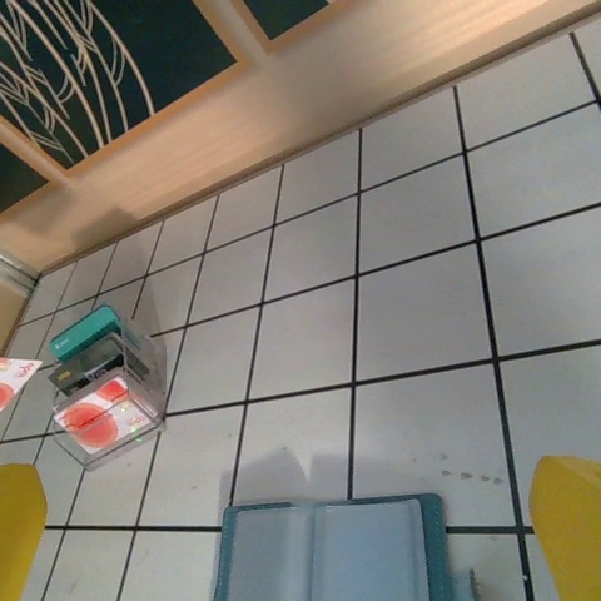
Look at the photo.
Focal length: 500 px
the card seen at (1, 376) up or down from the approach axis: down
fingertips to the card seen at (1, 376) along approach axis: 241 millimeters
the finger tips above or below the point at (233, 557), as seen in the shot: above
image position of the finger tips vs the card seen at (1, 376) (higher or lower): lower
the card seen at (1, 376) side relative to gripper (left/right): left
